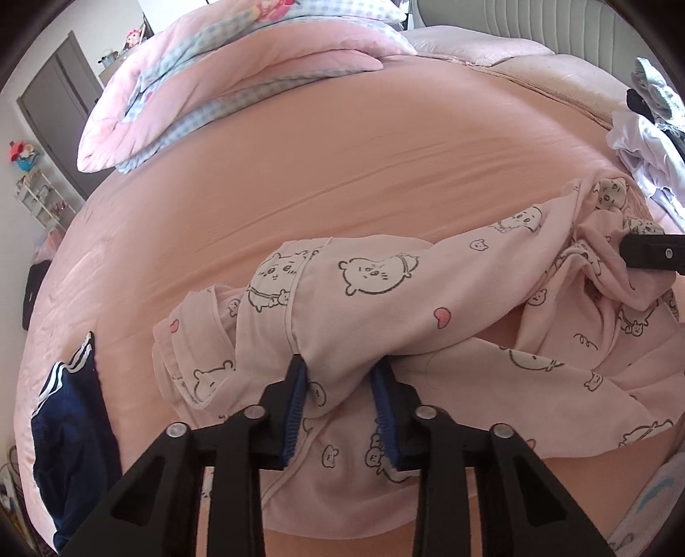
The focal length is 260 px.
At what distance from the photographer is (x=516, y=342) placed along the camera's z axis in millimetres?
106

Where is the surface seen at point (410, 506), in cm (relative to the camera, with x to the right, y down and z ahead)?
(3.0, 9.0, 8.1)

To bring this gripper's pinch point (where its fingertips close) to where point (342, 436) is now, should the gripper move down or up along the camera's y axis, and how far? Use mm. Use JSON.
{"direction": "down", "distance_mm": 30}

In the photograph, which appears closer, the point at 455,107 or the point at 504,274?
the point at 504,274

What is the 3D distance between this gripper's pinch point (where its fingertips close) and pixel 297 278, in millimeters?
47

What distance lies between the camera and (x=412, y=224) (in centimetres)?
18.1

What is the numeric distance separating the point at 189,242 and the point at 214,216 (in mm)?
40

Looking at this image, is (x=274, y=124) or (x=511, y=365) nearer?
(x=511, y=365)

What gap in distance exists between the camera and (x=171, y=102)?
0.404 meters

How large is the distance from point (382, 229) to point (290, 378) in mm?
130

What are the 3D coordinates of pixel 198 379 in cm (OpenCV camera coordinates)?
(-7.6, 4.7, 12.4)

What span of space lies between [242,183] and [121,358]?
238mm

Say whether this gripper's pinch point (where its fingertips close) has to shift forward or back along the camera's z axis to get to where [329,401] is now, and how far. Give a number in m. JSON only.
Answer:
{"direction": "back", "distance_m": 0.020}

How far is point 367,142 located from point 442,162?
0.305 feet

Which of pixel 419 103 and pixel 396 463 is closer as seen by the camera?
pixel 396 463

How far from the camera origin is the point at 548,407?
0.086 meters

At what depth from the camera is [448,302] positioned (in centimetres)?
10.0

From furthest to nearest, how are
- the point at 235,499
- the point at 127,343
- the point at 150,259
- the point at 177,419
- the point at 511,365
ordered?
the point at 150,259
the point at 127,343
the point at 177,419
the point at 511,365
the point at 235,499

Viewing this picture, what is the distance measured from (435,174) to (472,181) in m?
0.034

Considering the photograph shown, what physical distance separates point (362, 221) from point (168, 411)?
0.204m

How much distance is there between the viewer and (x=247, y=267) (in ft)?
0.654

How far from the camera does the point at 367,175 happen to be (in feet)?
0.742

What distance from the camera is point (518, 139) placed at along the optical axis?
21.5 centimetres

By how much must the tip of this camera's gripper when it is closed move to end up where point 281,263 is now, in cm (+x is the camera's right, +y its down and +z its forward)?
(-3.3, -5.2, 1.7)

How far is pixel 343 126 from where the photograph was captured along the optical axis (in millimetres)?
303

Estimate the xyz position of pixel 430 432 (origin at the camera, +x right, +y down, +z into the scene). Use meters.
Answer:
(0.027, 0.040, 0.066)

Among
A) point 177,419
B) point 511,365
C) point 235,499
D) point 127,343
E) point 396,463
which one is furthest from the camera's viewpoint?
point 127,343
